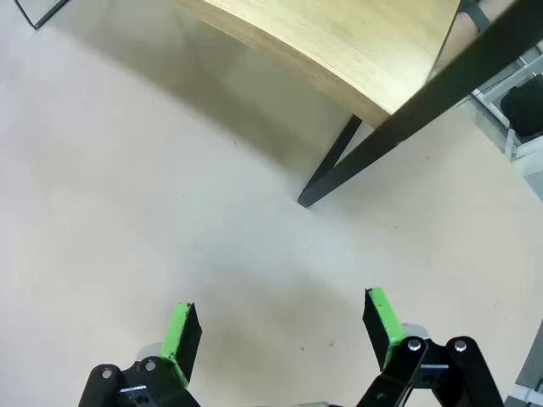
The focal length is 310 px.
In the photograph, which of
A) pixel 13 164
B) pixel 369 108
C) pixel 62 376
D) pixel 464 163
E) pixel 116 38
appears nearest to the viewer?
pixel 369 108

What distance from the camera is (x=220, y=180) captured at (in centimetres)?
25.7

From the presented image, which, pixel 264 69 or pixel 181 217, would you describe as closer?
pixel 181 217

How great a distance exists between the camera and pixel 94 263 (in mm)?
232

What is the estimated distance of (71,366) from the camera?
0.212m

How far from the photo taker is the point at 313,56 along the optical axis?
10.6 centimetres

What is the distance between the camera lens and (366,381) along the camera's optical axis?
9.63 inches

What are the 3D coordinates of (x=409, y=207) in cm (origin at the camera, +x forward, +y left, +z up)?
(27.6, -13.4, 0.3)

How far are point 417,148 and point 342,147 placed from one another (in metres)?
0.086

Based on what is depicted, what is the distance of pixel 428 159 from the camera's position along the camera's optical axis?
287mm

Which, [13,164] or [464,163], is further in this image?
[464,163]

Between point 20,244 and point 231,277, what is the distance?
21.3 centimetres

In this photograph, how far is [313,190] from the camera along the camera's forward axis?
21.9cm

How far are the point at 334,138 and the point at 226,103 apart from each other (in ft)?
0.348

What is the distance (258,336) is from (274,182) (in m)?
0.132

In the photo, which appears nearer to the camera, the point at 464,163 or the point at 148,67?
the point at 148,67

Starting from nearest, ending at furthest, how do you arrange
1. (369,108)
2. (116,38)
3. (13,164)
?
(369,108) → (13,164) → (116,38)

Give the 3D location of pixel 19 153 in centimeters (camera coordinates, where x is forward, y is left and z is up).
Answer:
(23.5, 26.2, 5.9)

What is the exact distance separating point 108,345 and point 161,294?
0.072m

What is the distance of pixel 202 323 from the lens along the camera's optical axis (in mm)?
236

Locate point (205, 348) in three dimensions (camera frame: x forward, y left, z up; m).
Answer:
(0.233, 0.056, -0.117)

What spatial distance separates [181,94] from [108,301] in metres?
0.199

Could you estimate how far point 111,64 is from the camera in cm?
26.1
